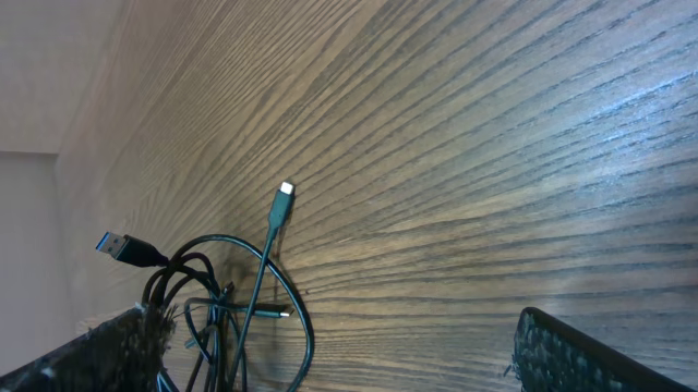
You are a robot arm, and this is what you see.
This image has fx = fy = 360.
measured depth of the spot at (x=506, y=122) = 0.146 m
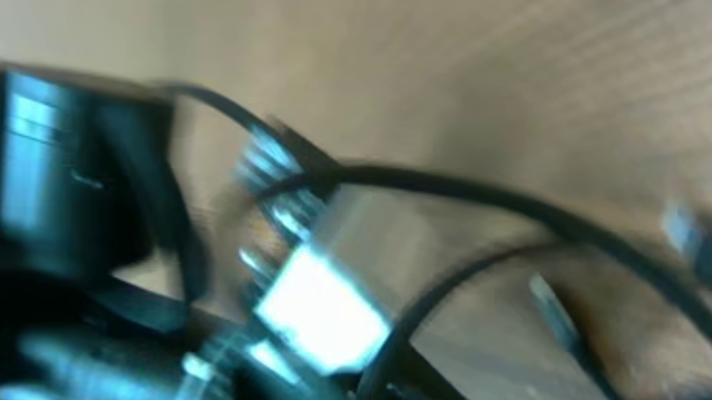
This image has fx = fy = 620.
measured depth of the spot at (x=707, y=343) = 0.195 m
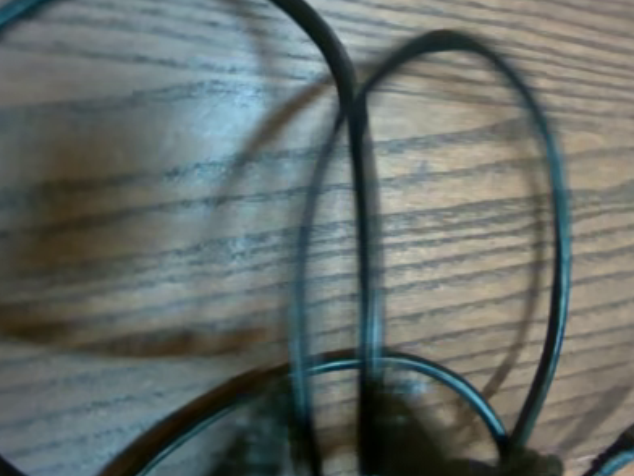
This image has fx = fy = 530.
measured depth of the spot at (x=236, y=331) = 0.143 m
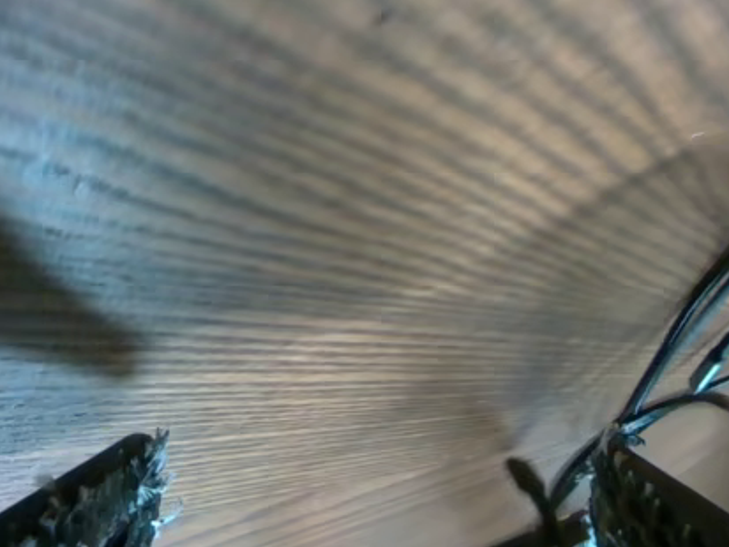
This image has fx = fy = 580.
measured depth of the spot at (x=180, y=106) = 0.067 m
